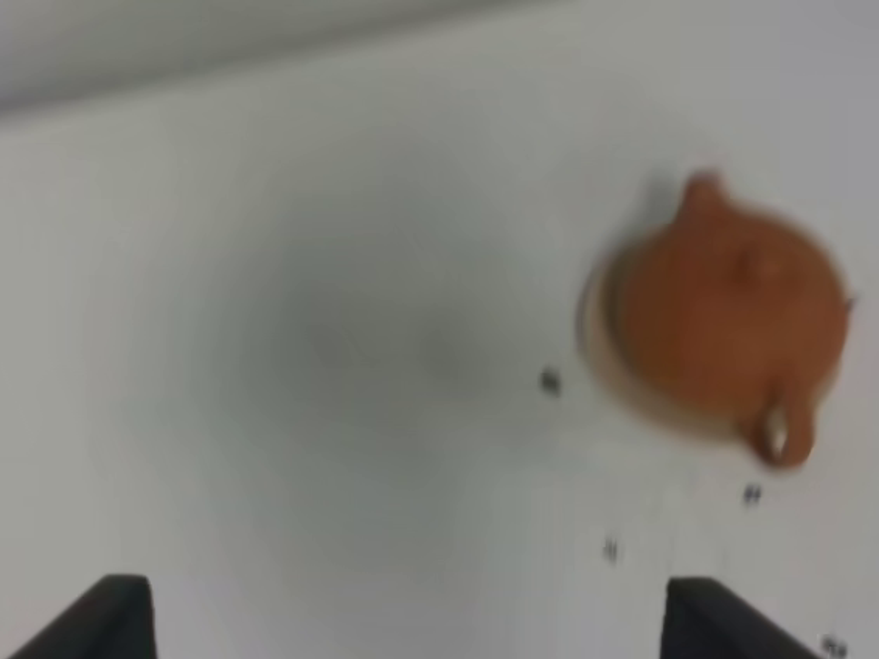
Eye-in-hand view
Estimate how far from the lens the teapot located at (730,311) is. 35.6 centimetres
